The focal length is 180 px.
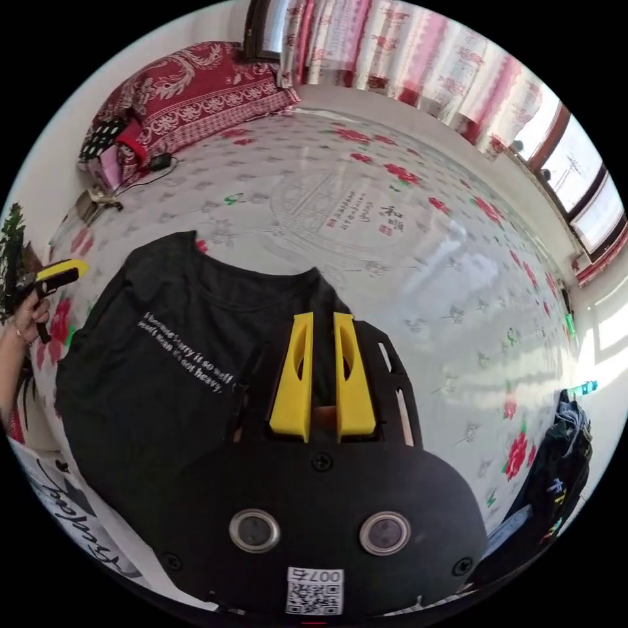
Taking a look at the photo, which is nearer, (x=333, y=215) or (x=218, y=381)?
(x=218, y=381)

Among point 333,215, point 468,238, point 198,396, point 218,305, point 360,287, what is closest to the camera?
point 198,396

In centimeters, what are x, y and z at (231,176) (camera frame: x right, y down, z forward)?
(-24.3, -42.1, 41.1)

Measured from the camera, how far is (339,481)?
0.130 ft

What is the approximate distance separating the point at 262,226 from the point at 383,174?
0.503m

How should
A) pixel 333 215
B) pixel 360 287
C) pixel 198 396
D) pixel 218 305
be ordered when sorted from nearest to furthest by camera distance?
pixel 198 396, pixel 218 305, pixel 360 287, pixel 333 215

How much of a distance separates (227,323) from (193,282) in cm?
10.9

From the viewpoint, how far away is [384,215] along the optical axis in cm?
40.9

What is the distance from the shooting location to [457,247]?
1.360 feet

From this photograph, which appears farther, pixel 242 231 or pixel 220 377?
pixel 242 231

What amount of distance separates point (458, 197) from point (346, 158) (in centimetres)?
54.1

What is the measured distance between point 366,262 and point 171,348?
0.382 m

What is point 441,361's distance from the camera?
0.286 m

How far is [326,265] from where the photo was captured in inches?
12.88

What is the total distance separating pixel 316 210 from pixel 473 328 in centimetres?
45.1

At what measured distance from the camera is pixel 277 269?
0.314 metres

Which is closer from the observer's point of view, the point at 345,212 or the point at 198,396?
the point at 198,396

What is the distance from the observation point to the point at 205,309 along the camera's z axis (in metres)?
0.269

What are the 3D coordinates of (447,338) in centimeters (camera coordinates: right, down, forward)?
(26.4, 3.7, 30.4)

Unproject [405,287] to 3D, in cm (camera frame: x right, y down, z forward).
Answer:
(18.1, -6.4, 33.3)

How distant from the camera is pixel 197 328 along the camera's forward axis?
0.844ft

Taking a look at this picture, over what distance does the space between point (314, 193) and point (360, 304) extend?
32.6cm

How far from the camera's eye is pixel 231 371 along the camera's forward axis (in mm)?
242
